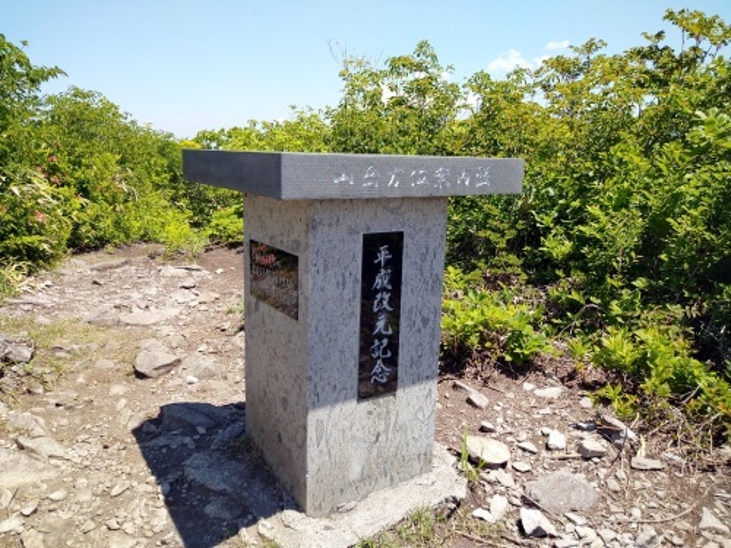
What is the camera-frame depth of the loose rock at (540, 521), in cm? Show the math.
Edges: (521, 528), (555, 528)
Physical size parallel to the image plane: about 18.7 cm
Size in pixels = 555 - 521 = 34 px
Focal length: about 520 px
Depth = focal length * physical size / size in pixels = 520 * 18.7 / 34 = 286.0 cm
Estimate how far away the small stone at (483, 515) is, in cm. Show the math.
Edges: (472, 512), (496, 521)
Physical size parallel to the image plane: about 14.8 cm
Size in pixels = sqrt((496 - 472)^2 + (521 - 512)^2) = 26 px
Depth = focal length * physical size / size in pixels = 520 * 14.8 / 26 = 296.0 cm
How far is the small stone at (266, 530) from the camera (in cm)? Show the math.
Edges: (265, 519), (265, 538)
Physical size parallel to the image plane: about 9.8 cm
Size in pixels = 538 - 519 = 19 px
Depth = focal length * physical size / size in pixels = 520 * 9.8 / 19 = 268.2 cm
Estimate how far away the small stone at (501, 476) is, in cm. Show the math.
Edges: (490, 471), (515, 485)
Physical size parallel to the image plane: about 17.7 cm
Size in pixels = sqrt((515 - 490)^2 + (485 - 471)^2) = 29 px
Depth = focal length * physical size / size in pixels = 520 * 17.7 / 29 = 317.4 cm
